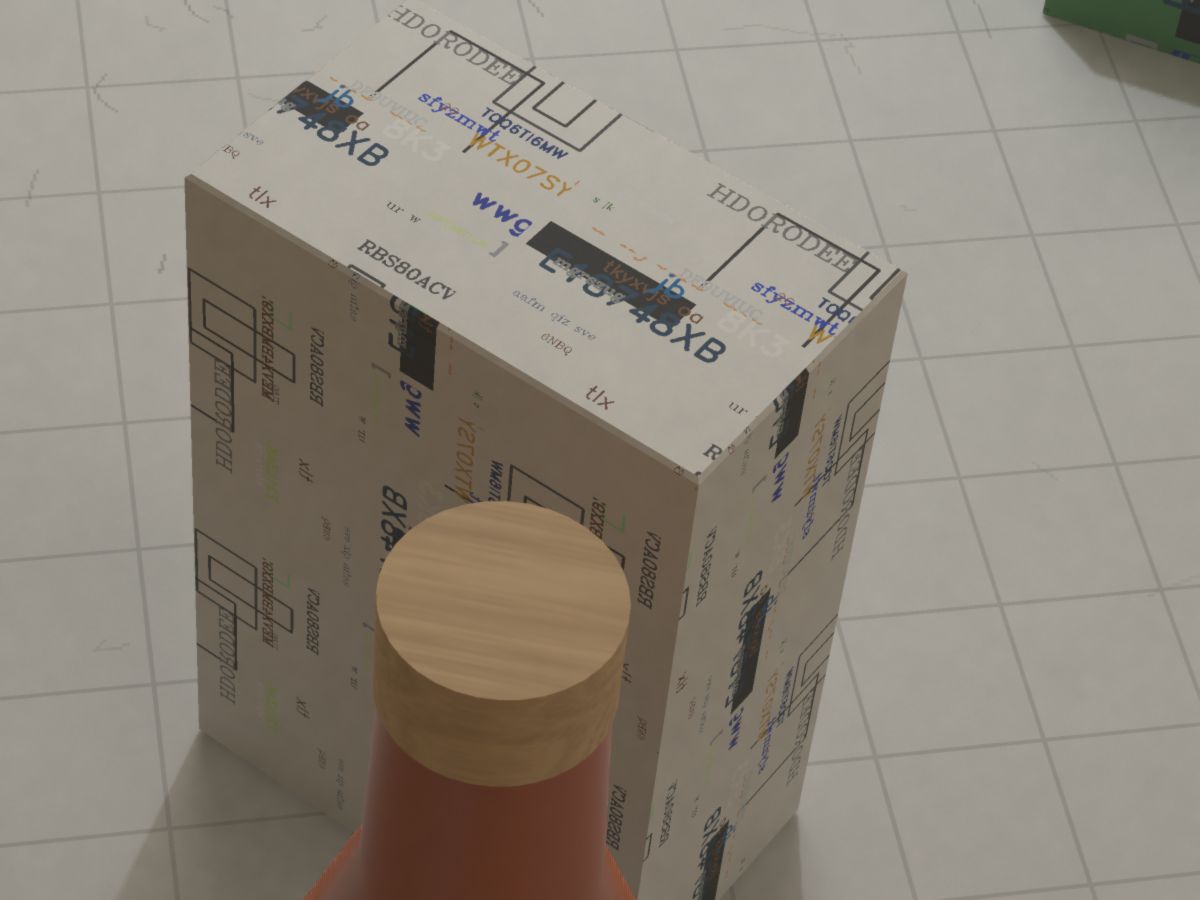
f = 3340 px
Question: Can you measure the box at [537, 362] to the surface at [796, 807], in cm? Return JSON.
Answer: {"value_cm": 16.4}

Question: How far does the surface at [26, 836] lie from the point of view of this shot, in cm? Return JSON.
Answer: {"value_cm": 64.2}

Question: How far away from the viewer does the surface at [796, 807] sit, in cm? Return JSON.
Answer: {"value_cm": 65.7}

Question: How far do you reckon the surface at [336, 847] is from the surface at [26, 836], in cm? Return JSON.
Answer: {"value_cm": 5.9}

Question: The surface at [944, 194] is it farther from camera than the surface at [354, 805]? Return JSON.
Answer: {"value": true}

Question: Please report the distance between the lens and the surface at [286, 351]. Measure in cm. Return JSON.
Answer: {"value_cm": 56.0}

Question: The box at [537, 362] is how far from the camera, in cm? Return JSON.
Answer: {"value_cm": 52.5}

